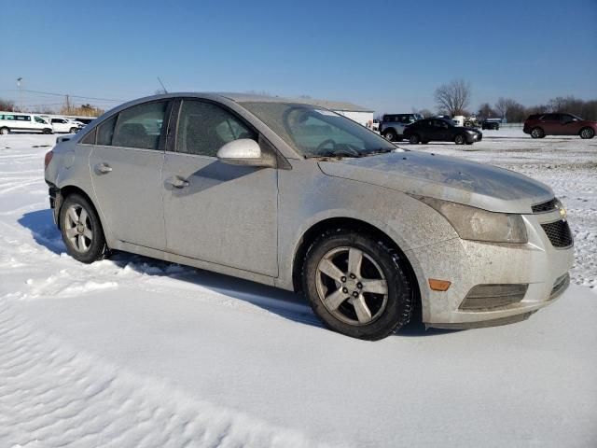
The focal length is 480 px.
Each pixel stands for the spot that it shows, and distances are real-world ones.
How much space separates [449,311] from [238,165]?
5.52 feet

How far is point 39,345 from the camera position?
2830mm

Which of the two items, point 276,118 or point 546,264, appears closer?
point 546,264

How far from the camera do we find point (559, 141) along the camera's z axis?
25.9 m

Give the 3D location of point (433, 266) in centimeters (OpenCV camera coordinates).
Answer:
(75, 24, 264)

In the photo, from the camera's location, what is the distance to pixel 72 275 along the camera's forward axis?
410 cm

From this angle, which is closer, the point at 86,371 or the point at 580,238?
the point at 86,371

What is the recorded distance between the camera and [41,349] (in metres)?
2.79

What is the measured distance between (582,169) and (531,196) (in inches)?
408

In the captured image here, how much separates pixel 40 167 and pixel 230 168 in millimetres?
11349

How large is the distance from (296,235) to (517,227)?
131 centimetres

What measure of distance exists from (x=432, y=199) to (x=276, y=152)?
1097mm

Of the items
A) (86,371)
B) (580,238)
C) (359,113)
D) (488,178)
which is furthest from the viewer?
(359,113)

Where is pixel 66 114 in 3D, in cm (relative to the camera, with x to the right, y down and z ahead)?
(-3518, -1664, 7238)

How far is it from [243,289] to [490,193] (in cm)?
203

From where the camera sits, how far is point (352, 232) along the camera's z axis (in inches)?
113

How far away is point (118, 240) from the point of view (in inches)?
166

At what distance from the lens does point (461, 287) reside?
2623mm

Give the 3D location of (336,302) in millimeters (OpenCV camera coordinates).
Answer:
(236, 493, 2980)

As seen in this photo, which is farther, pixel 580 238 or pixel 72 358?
pixel 580 238

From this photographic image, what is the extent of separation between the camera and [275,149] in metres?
3.22

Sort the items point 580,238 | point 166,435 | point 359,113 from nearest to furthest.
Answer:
point 166,435, point 580,238, point 359,113

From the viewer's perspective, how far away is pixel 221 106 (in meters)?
3.61
